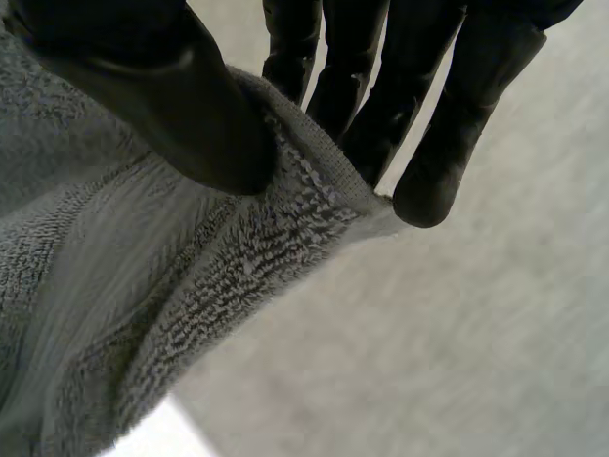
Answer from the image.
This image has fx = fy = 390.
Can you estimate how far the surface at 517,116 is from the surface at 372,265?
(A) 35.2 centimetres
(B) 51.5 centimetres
A
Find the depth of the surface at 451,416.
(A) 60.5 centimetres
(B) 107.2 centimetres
A
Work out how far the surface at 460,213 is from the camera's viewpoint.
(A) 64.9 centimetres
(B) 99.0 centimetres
A
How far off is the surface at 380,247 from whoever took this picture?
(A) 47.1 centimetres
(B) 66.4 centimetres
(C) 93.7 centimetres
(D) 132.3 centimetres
B
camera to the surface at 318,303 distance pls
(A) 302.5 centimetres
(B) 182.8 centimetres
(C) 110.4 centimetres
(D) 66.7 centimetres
D
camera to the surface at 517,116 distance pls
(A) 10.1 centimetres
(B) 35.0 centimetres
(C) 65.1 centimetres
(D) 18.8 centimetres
C
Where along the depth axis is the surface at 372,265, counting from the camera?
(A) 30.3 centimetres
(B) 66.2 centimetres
B
